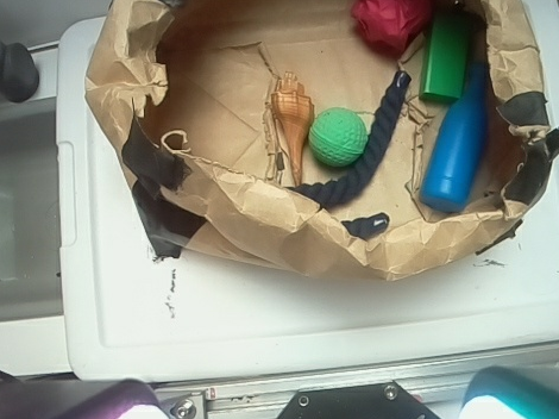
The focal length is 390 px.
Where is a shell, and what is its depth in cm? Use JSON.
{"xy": [288, 113], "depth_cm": 26.8}
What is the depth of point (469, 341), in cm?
28.1
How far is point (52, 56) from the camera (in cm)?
32.1
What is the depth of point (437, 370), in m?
0.281
